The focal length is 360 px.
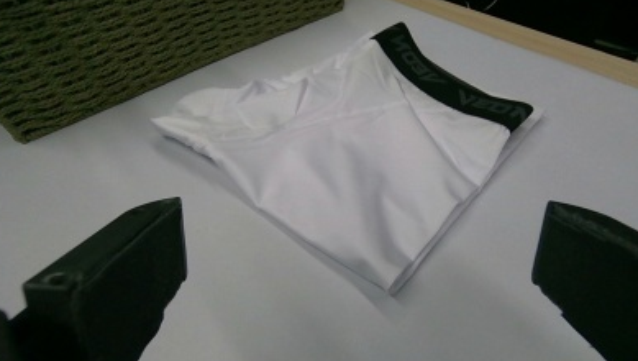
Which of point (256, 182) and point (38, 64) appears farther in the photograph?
point (38, 64)

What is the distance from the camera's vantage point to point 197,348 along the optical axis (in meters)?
0.183

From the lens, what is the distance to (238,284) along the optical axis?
208mm

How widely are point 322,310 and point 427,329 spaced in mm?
56

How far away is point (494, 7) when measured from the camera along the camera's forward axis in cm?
155.4

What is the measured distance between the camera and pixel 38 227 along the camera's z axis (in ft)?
0.798

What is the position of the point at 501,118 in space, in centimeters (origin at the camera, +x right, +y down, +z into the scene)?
(13.9, -4.7, 27.0)

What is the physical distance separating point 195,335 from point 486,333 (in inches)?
5.96

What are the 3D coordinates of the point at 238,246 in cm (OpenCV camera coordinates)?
(-5.1, 4.2, 22.5)

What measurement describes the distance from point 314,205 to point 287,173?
0.120ft

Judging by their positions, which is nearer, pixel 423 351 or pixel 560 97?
pixel 423 351

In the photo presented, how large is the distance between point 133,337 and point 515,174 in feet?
0.858

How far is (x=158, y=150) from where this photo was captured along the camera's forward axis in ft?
0.958

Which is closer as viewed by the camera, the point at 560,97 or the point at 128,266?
the point at 128,266

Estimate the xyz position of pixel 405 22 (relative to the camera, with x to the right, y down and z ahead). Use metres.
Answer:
(0.105, -0.191, 0.429)

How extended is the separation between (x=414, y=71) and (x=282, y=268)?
0.733 feet

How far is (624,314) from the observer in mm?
64

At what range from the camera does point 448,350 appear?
17.6cm

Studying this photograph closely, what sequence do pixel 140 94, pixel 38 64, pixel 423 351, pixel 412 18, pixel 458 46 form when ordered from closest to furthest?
pixel 423 351, pixel 38 64, pixel 140 94, pixel 458 46, pixel 412 18

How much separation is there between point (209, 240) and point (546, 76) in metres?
0.340

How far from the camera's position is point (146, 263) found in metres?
0.070

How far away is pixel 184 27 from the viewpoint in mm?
340

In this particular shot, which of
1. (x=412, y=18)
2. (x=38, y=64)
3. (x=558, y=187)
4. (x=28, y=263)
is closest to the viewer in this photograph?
(x=28, y=263)
